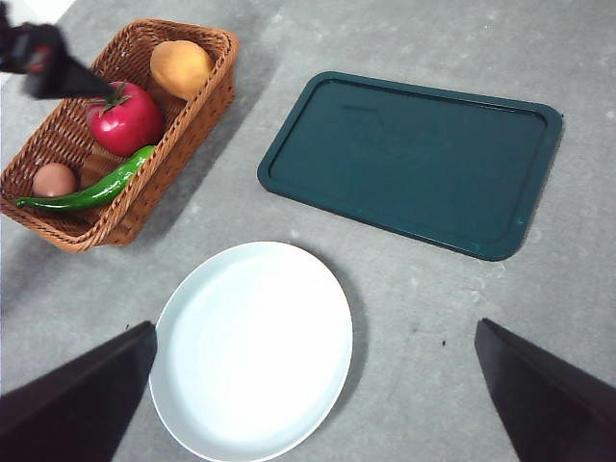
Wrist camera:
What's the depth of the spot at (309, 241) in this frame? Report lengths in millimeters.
416mm, roughly.
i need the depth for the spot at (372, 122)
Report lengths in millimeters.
The spot at (372, 122) sits about 455mm away.
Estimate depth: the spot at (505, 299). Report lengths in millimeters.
About 344mm.
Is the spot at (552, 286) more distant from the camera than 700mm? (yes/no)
No
